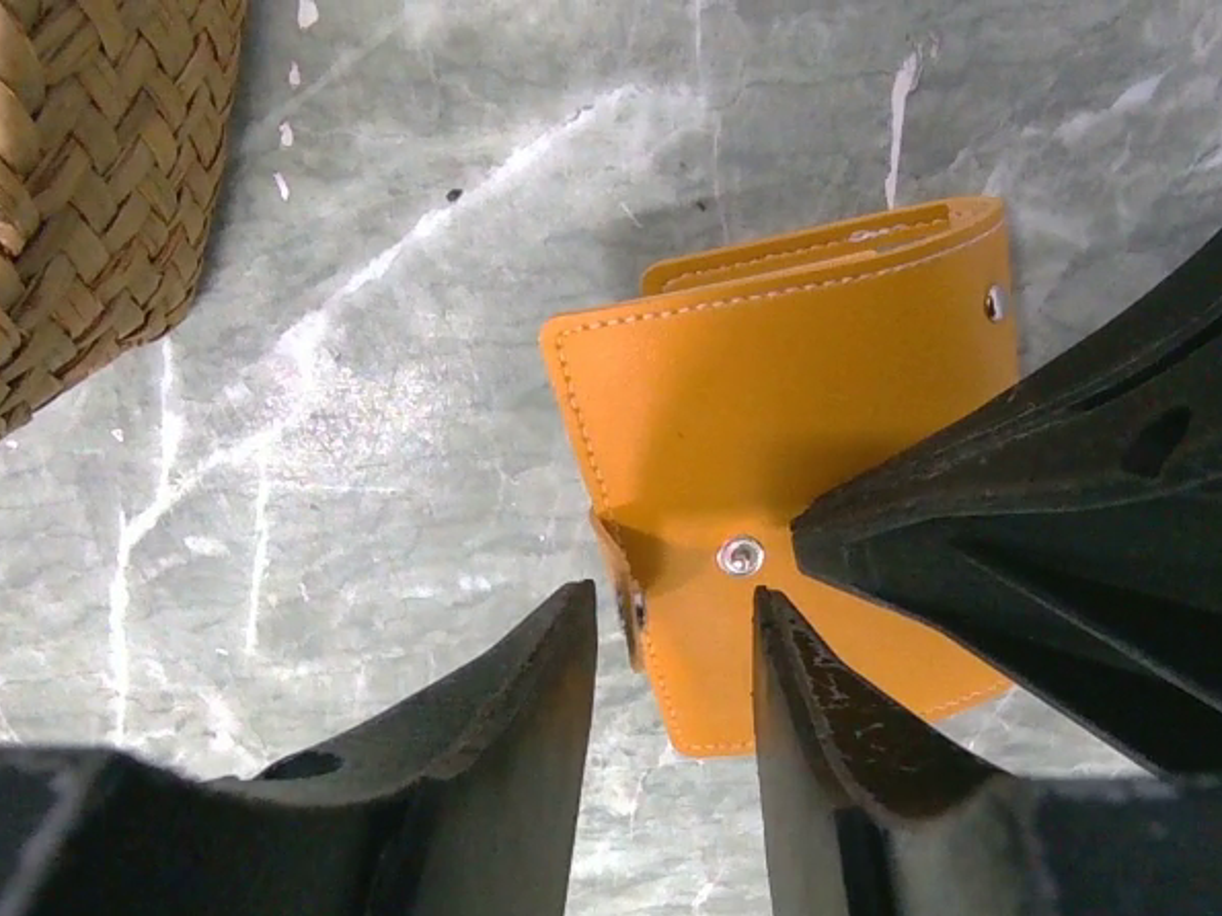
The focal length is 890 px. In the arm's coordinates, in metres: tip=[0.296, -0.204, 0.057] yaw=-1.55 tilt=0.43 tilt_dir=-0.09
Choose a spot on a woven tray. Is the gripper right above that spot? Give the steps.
Woven tray: pixel (99, 83)
Spot straight below the gripper: (673, 542)
Gap right in the picture ≈ -0.072 m
Gap up in the picture ≈ 0.080 m
Picture right, in the arm's axes = (cos(yaw), sin(yaw)) = (cos(-1.55), sin(-1.55)) = (0.021, -1.000)
Picture up, in the arm's axes = (-sin(yaw), cos(yaw)) = (1.000, 0.021)
Move = gap right × picture right + gap up × picture up = -0.072 × (0.021, -1.000) + 0.080 × (1.000, 0.021) = (0.078, 0.074) m
Target = tip + move = (0.296, -0.204) + (0.078, 0.074) = (0.374, -0.130) m
Distance to move = √(0.078² + 0.074²) = 0.108 m
Lined up (within 0.02 m)? 0.108 ≥ 0.02, so no
